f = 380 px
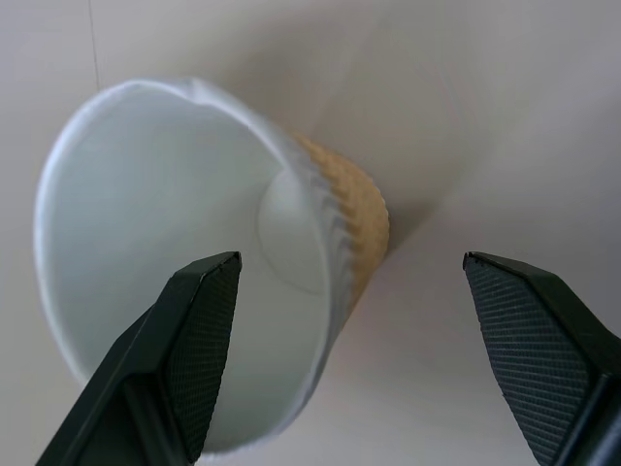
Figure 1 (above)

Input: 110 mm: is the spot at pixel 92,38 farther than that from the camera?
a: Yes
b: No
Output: a
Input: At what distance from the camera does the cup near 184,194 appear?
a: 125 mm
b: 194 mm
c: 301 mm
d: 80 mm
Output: a
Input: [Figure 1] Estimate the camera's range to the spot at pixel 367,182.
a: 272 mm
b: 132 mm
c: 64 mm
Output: b
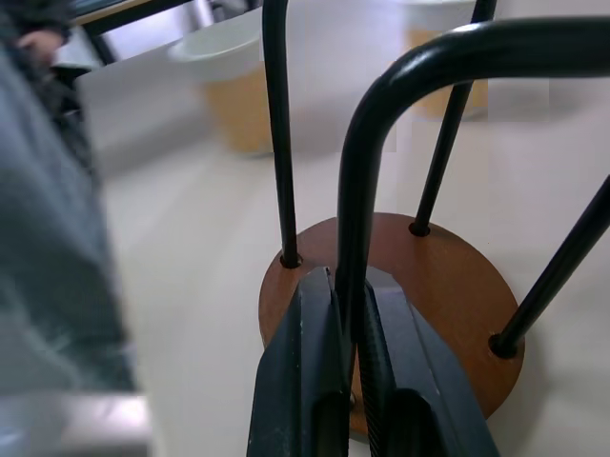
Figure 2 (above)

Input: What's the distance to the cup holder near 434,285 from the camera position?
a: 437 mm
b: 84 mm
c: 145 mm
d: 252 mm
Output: c
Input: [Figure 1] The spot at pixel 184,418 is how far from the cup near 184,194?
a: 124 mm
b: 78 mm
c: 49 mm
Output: b
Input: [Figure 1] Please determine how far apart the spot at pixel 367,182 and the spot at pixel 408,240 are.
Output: 24 mm.
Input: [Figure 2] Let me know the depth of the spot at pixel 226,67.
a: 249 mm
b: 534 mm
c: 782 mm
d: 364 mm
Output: a
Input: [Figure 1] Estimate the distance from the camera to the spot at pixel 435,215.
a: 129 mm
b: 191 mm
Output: a
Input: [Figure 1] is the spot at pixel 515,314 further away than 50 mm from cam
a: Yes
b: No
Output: a
